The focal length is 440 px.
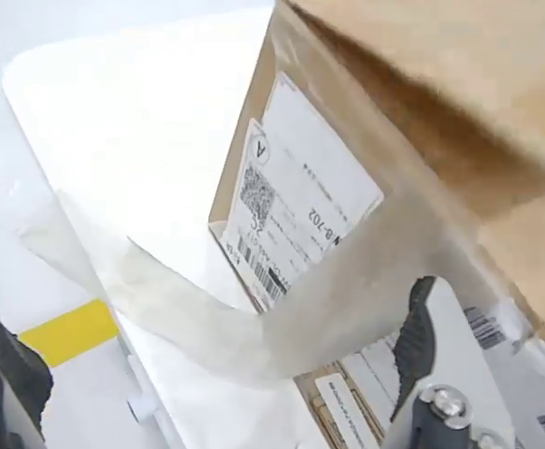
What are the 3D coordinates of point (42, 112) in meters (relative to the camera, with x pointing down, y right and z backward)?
(-0.089, -0.179, -0.321)

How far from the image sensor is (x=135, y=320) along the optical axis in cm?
24.9

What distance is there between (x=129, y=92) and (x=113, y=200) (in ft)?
0.377

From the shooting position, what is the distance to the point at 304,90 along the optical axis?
0.570 feet

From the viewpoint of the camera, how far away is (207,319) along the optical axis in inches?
10.48

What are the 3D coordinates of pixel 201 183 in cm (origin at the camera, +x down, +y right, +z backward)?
(-3.1, -5.4, -33.2)

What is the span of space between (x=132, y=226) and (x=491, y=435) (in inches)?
9.78

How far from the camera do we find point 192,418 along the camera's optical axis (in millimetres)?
228

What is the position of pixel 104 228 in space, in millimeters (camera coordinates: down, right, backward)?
(2, -112, -279)

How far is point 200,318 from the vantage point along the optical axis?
26.4 cm

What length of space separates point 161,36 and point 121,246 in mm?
235

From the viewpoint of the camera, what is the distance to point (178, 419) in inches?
8.87

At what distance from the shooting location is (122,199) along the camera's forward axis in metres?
0.299

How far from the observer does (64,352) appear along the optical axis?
2.592 ft

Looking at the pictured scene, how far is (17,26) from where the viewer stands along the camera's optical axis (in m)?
1.313
